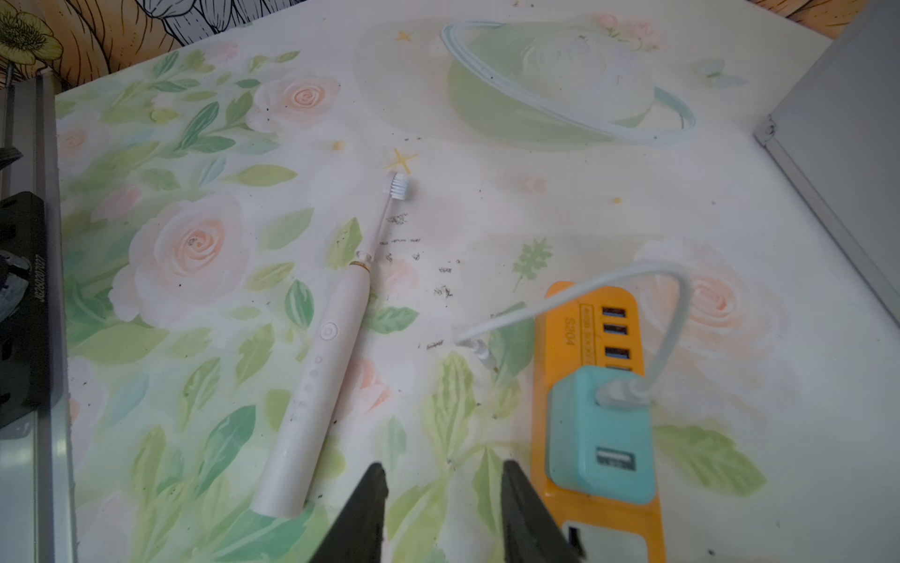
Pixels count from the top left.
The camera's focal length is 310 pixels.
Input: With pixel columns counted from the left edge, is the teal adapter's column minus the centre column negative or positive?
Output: Positive.
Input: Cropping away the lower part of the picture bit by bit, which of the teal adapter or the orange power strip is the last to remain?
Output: The orange power strip.
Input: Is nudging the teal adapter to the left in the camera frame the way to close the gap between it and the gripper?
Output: Yes.
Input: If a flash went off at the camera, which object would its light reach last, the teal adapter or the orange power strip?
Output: The orange power strip.
